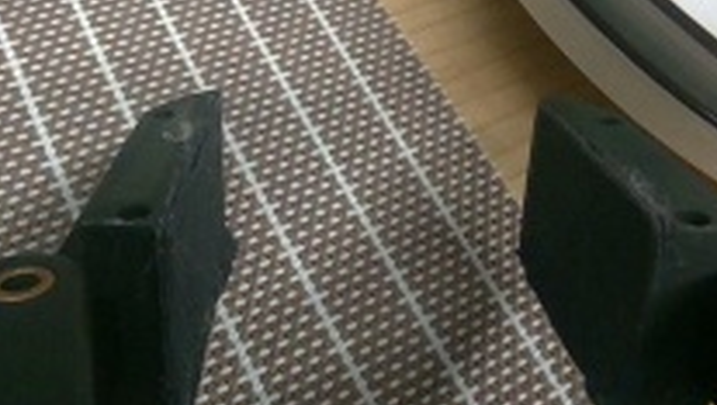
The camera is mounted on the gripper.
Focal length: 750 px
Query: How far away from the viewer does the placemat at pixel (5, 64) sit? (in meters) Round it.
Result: 0.11m
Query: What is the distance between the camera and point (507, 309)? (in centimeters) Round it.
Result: 12cm
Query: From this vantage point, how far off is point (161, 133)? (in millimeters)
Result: 84mm
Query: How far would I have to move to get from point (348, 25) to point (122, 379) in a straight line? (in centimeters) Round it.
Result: 8cm
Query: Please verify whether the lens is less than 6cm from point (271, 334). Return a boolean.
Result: false
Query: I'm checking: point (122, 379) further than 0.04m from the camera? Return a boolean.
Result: true
